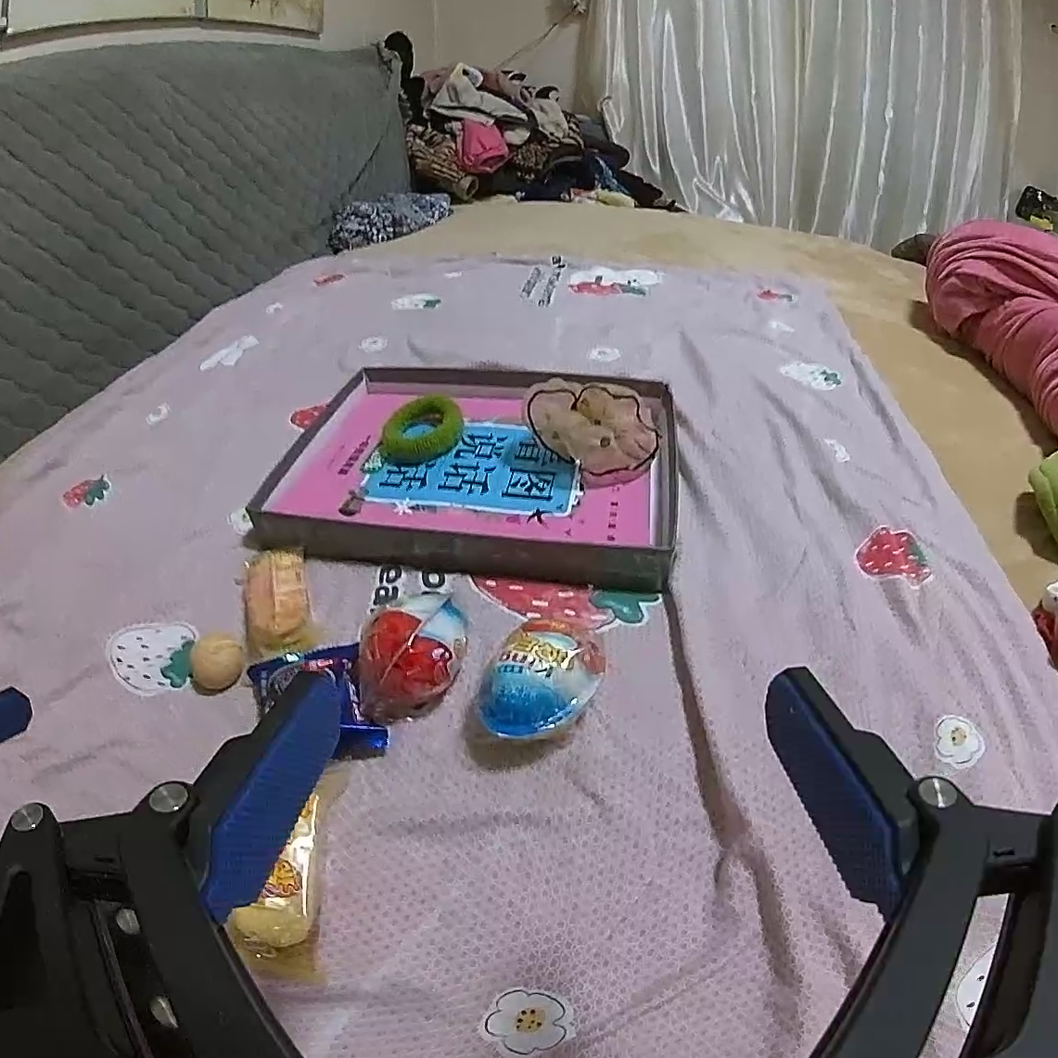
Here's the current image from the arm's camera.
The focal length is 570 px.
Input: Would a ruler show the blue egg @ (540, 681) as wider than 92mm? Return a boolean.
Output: false
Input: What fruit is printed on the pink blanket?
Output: The blanket has strawberries printed on it.
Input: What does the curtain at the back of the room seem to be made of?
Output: It seems to be made of a shiny, satin-like fabric.
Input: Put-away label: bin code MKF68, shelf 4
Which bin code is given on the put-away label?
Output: MKF68
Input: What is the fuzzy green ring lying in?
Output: The shallow rectangular tray
